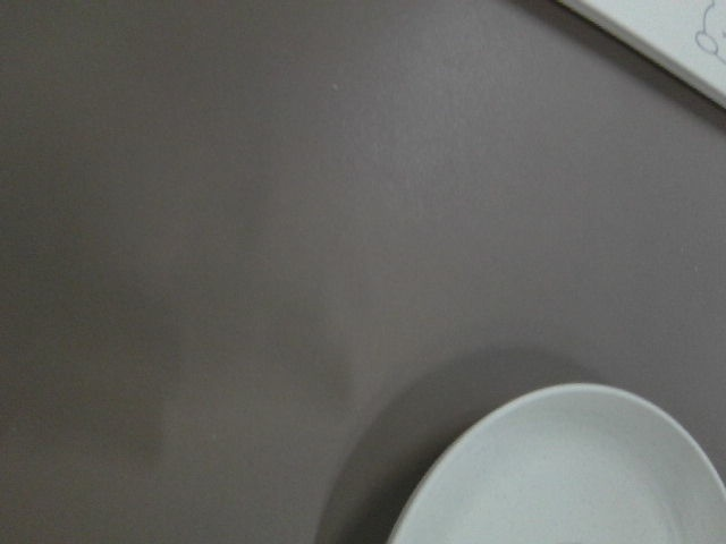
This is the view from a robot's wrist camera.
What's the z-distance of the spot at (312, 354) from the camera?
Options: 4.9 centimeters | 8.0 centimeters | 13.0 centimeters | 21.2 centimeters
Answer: 21.2 centimeters
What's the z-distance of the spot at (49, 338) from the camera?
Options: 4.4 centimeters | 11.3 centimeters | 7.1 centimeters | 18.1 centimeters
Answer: 18.1 centimeters
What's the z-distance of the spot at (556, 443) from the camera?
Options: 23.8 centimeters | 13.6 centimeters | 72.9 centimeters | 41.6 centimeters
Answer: 23.8 centimeters
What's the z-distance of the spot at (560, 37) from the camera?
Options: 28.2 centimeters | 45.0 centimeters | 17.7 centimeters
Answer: 28.2 centimeters
